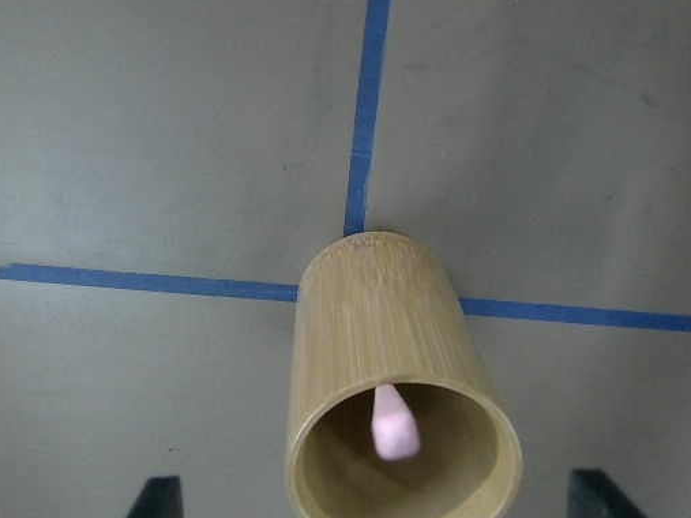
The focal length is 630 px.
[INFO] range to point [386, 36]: 0.280 meters
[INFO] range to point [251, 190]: 0.307 meters
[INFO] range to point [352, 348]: 0.224 meters
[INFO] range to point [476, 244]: 0.322 meters
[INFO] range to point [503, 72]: 0.288 meters
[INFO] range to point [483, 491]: 0.233 meters
